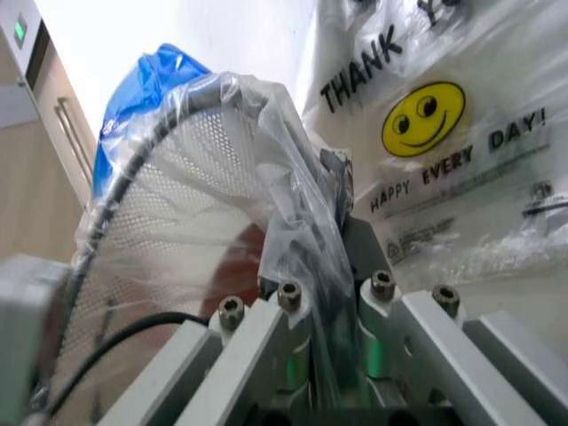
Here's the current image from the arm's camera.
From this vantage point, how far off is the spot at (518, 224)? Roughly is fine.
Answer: 13 inches
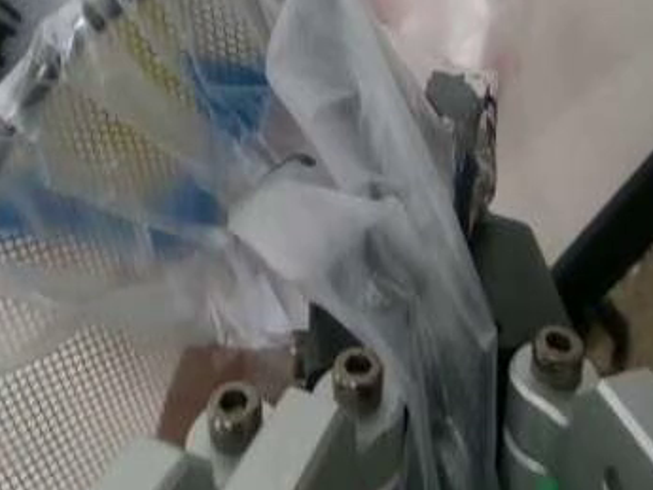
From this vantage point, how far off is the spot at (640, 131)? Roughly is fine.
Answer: 18 inches
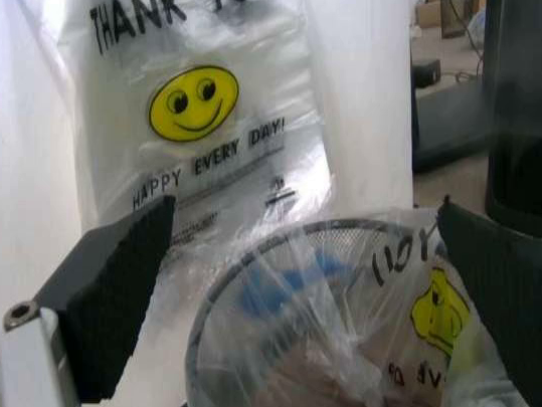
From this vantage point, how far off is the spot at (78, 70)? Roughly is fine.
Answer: 10 inches
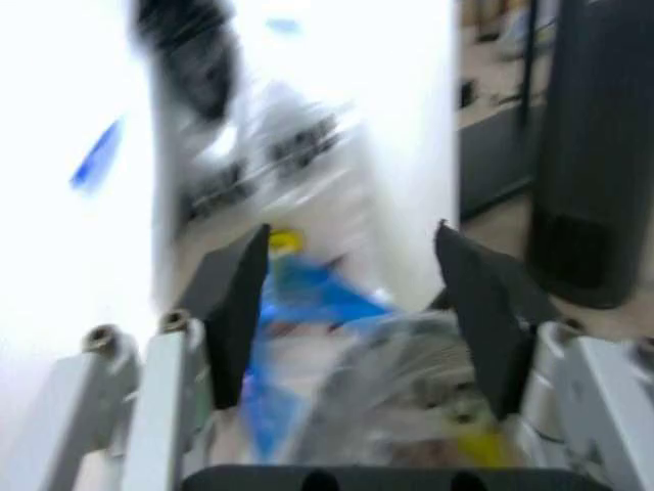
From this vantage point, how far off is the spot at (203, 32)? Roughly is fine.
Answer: 15 inches
